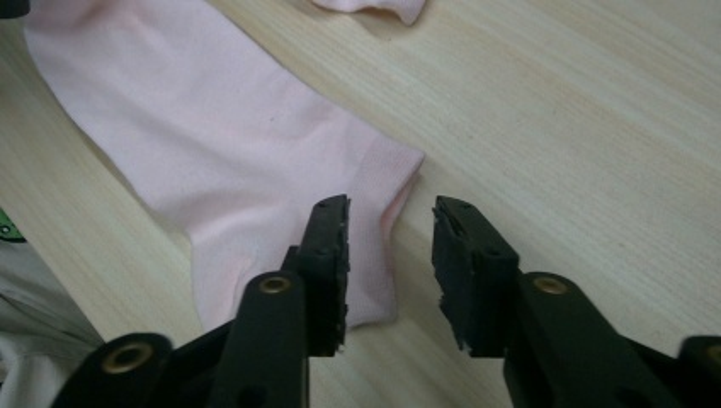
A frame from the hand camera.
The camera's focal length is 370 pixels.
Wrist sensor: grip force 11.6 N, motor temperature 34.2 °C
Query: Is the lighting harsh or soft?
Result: The lighting is fairly soft and a little dim.
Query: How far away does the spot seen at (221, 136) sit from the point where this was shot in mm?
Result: 152 millimeters
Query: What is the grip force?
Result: 11.6 N
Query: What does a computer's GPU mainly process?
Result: Graphics and parallel calculations
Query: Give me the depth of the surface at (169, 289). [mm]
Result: 141 millimeters
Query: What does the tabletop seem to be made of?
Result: Light wood or wood-look laminate
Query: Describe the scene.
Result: A pale pink sock lies on a light wood-grain table, with part of another pink item at the top edge. Two black gripper jaws reach in from the bottom, one of them over the sock's cuff end. Some greyish fabric with a bit of green shows at the lower left.
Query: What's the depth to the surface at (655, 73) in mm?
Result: 136 millimeters
